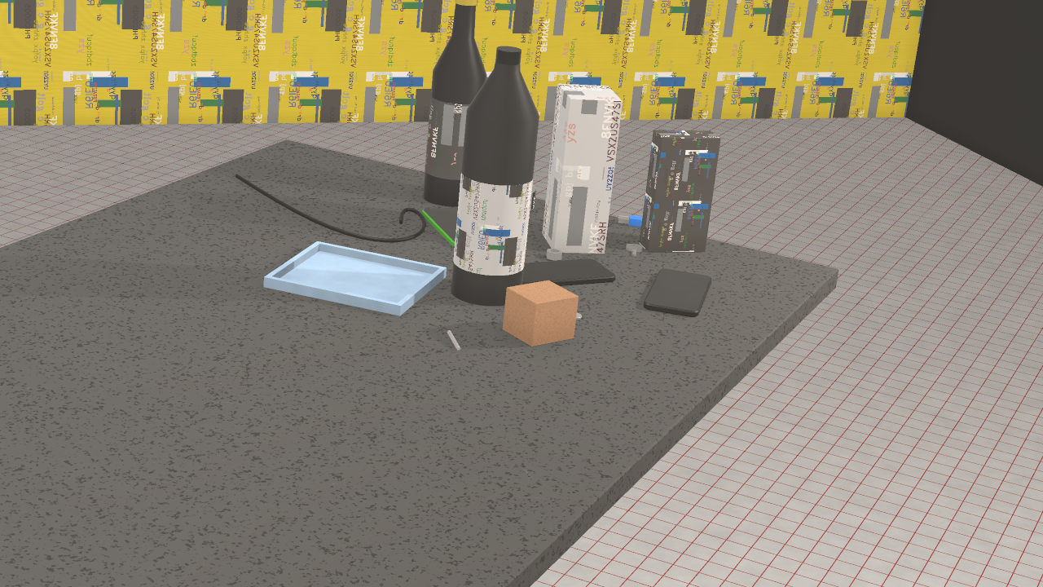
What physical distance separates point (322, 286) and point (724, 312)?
0.504m

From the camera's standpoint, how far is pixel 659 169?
2453 mm

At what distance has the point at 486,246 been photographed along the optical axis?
221.7cm

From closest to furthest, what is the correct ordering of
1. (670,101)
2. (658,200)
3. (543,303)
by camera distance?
(543,303) < (658,200) < (670,101)

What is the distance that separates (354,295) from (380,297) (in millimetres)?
40

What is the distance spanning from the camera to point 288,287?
222.0 centimetres

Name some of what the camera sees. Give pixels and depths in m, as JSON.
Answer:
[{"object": "bottle", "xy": [495, 185], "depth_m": 2.190}, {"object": "box", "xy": [679, 191], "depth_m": 2.473}]

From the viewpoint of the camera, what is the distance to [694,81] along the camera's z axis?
20.751ft

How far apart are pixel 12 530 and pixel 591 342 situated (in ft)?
2.559

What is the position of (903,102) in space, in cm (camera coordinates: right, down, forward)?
(139.2, -69.7, 667.6)

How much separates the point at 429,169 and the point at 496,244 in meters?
0.410

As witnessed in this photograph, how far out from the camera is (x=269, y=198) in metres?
2.556

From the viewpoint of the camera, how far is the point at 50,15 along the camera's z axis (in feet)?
17.853

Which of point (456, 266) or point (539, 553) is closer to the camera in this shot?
point (539, 553)

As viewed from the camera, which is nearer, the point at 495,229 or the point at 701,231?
the point at 495,229

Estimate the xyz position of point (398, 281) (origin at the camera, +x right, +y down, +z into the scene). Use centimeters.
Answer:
(-15.3, -1.5, 228.5)

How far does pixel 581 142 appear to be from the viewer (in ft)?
7.892

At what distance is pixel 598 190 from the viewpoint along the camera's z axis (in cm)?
243.5
